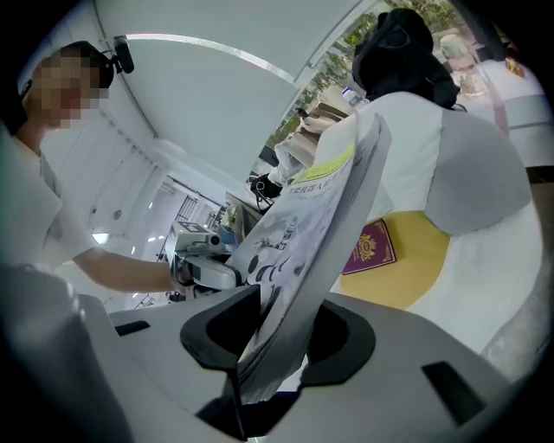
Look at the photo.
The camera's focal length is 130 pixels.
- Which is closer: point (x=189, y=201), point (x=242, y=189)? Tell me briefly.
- Point (x=242, y=189), I think.
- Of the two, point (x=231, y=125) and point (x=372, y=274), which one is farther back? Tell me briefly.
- Probably point (x=231, y=125).
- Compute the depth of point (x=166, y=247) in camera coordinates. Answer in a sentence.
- It's roughly 210 millimetres from the lens.
